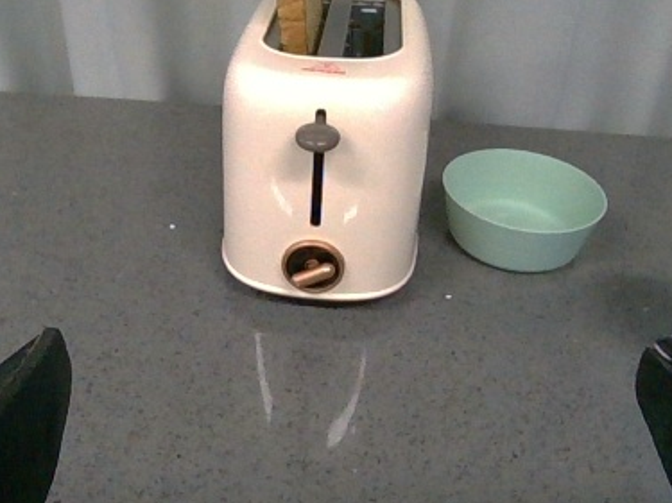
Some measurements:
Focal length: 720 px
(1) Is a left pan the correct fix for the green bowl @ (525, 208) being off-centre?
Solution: no
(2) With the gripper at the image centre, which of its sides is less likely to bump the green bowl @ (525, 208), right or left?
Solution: left
